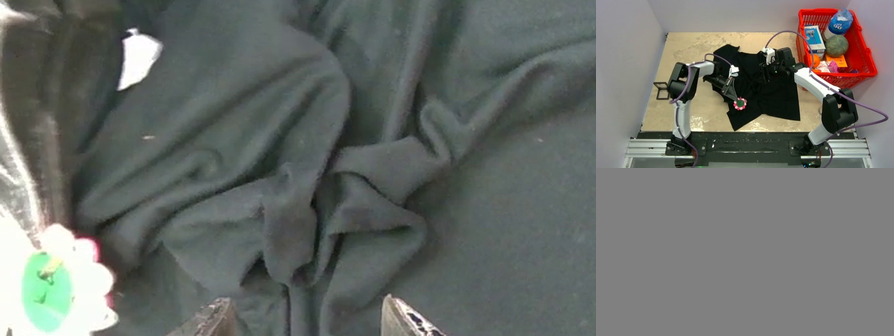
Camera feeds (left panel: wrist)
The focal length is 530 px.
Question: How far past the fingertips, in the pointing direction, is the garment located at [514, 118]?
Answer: Roughly 104 millimetres.

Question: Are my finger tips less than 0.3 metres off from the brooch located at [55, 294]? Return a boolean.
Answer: True

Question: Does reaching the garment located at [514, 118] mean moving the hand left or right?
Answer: Hmm, right.

